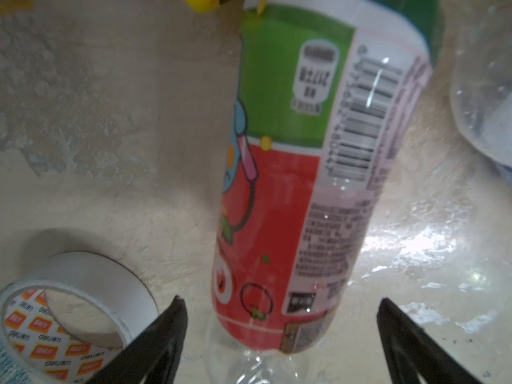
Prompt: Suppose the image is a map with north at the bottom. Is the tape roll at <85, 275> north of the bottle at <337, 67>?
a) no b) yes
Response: b) yes

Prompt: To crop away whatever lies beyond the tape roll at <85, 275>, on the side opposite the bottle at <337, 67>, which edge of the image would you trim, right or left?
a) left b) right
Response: a) left

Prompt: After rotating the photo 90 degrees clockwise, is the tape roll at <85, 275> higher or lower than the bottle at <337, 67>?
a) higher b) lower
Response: a) higher

